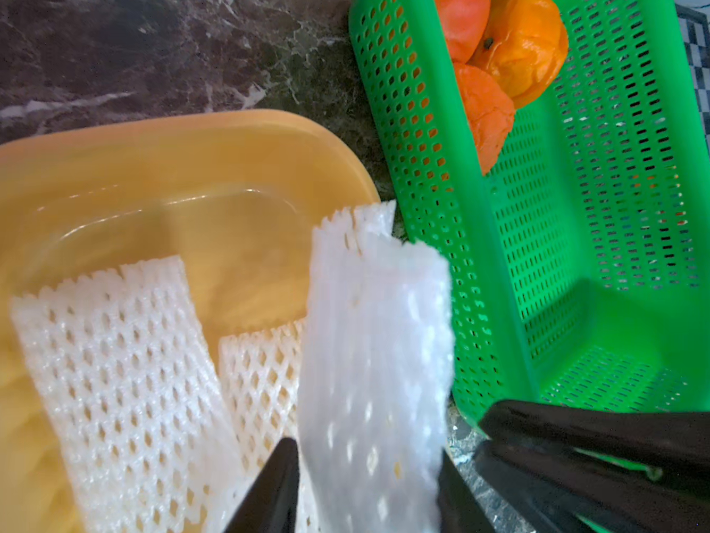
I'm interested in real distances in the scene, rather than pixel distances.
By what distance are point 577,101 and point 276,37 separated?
10.62 inches

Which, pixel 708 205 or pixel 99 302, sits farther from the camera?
pixel 708 205

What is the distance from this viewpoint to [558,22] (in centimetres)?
23.9

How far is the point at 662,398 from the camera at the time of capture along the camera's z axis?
0.875ft

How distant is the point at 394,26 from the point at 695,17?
535mm

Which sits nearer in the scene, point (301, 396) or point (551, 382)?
point (301, 396)

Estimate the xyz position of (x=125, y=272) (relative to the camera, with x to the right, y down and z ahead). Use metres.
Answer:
(-0.086, 0.002, 0.135)

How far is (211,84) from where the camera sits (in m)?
0.195

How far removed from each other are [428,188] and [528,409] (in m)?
0.122

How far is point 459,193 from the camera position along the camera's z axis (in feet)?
0.500

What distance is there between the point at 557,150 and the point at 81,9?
0.366m

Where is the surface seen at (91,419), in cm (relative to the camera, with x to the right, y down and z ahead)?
(-9.8, 5.3, 13.5)

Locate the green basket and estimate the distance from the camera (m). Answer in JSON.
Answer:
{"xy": [544, 274], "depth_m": 0.322}

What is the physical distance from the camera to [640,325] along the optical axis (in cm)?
32.3

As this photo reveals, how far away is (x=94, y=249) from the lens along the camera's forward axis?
0.163 m

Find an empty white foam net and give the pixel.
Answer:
(373, 385)

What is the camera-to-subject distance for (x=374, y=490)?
0.085 meters

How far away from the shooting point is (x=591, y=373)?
11.98 inches
